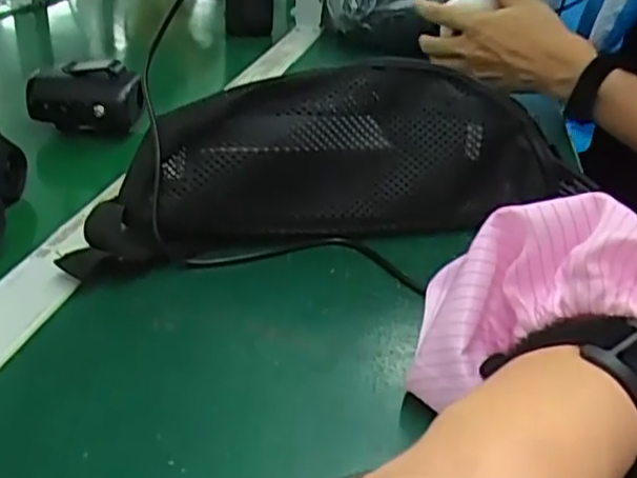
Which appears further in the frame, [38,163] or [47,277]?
[38,163]

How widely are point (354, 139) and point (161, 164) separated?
117mm

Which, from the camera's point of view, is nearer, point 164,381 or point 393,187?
point 164,381

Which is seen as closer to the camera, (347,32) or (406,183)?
(406,183)

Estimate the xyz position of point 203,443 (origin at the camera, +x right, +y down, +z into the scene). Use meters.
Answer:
(-0.046, 0.082, 0.272)

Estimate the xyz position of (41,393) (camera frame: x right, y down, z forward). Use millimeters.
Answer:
(-119, 66, 292)

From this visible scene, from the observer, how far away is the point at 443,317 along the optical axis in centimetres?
28.6

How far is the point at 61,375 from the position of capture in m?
0.302

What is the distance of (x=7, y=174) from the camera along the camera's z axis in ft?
1.500

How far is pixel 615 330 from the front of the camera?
0.241m

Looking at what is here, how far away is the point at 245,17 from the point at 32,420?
76.6cm

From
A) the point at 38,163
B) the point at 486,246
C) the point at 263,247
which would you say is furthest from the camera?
the point at 38,163

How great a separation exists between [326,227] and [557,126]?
396 mm

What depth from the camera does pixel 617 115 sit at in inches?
24.08

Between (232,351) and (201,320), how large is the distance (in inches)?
1.15

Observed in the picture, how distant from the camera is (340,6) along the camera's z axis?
86.6 cm

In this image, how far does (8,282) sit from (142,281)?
0.229 feet

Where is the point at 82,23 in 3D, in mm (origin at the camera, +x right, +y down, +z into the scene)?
(-537, -489, 1548)

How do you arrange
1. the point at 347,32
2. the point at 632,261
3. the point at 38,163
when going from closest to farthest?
the point at 632,261, the point at 38,163, the point at 347,32

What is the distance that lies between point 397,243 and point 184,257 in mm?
130

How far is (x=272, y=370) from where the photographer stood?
0.314 meters

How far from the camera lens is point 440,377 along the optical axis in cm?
28.0

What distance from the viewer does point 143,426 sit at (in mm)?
278
